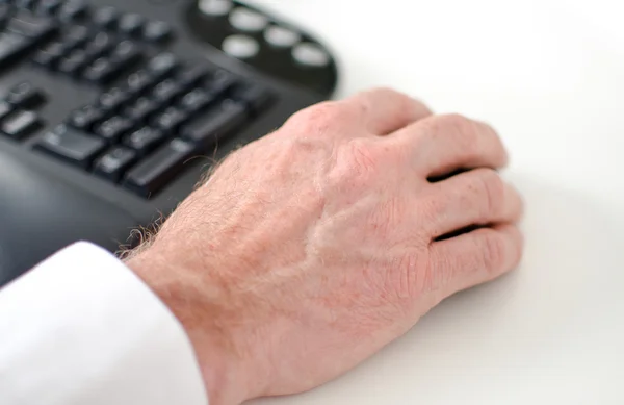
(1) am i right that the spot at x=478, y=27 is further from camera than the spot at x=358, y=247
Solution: yes
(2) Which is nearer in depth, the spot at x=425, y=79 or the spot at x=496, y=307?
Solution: The nearer one is the spot at x=496, y=307.
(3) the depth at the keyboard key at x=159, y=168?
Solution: It's roughly 50.0cm from the lens.
